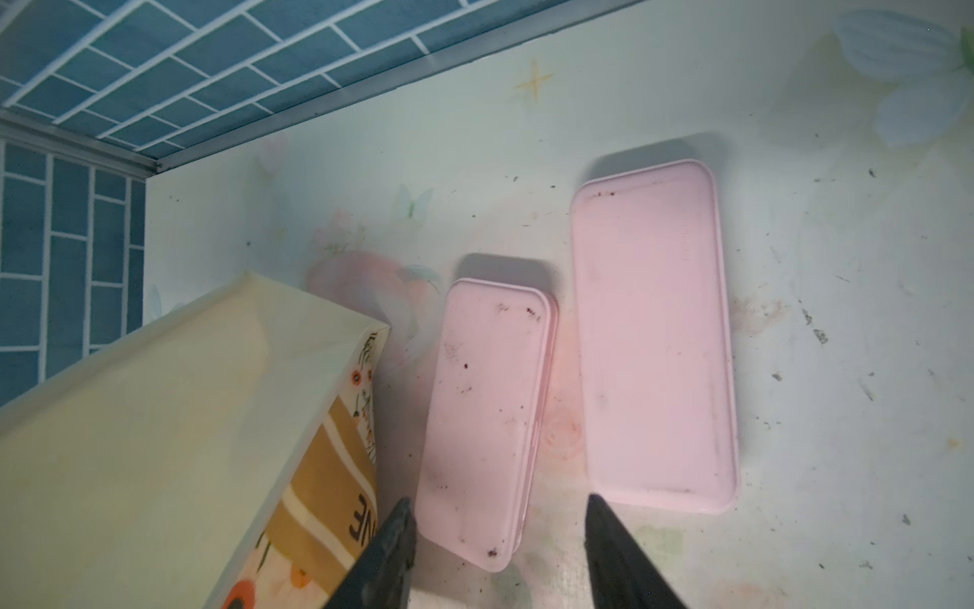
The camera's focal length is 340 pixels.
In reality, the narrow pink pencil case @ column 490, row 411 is 9.0 centimeters wide.
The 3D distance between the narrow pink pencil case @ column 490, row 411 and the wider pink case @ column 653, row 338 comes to 12.4 centimeters.
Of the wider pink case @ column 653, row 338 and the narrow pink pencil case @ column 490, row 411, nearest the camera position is the wider pink case.
